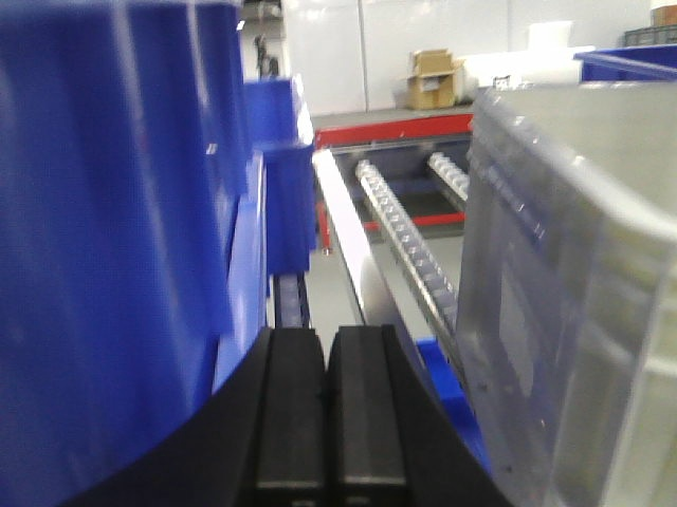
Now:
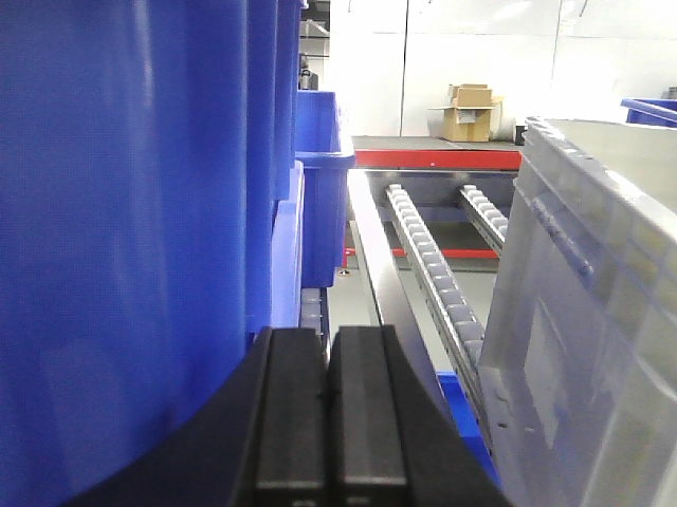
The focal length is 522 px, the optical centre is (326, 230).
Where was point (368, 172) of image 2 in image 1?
[335, 154]
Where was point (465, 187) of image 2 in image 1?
[432, 157]
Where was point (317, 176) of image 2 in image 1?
[280, 167]
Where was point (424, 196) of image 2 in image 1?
[393, 171]
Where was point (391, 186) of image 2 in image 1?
[359, 165]
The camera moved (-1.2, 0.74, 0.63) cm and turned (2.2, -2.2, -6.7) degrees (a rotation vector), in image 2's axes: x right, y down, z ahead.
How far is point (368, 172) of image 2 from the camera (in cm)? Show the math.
Same point in image 1: (335, 154)
Lens distortion: small
With the camera's turn undone = (335, 154) rotated by (-2.2, 2.2, 6.7) degrees = (363, 177)
Shift in x = 363 − 368 = -5 px, too small to triangulate
Depth by eye ≈ 121.4 cm
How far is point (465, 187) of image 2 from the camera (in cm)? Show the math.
Same point in image 1: (432, 157)
Lens distortion: small
With the camera's turn undone = (432, 157) rotated by (-2.2, 2.2, 6.7) degrees = (459, 191)
Shift in x = 459 − 465 = -6 px, too small to triangulate
Depth by eye ≈ 116.1 cm
